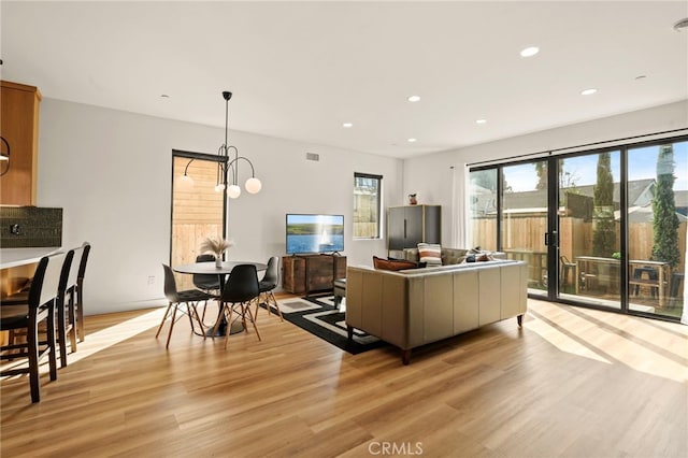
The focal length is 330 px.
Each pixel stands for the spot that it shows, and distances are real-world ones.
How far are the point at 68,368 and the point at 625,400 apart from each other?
13.6 ft

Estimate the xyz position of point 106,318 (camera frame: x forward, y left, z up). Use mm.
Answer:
(4102, 2916, -1104)

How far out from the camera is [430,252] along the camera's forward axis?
5754 mm

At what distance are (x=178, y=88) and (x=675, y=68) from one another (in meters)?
4.95

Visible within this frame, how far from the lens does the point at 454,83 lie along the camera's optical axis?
3496mm

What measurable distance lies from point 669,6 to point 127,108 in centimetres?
542

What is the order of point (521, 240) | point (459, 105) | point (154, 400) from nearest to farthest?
point (154, 400) < point (459, 105) < point (521, 240)

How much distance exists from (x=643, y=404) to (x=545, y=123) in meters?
3.85

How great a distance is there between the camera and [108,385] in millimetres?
2434

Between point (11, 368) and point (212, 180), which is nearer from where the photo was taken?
point (11, 368)

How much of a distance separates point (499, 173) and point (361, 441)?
531cm

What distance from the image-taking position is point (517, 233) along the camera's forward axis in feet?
18.5

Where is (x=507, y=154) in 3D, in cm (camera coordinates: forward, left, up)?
(566, -278, 127)

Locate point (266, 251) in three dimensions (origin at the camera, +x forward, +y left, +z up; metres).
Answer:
(5.60, 1.31, -0.37)

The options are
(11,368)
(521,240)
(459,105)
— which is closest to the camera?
(11,368)

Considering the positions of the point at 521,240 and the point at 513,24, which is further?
the point at 521,240

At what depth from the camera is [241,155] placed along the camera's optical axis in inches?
212

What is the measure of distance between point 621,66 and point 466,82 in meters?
1.36

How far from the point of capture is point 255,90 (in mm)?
3711

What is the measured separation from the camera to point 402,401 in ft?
7.37

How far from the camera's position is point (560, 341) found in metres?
3.44

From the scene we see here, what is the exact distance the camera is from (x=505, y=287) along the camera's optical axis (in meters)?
3.72

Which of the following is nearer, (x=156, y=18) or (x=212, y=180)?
(x=156, y=18)
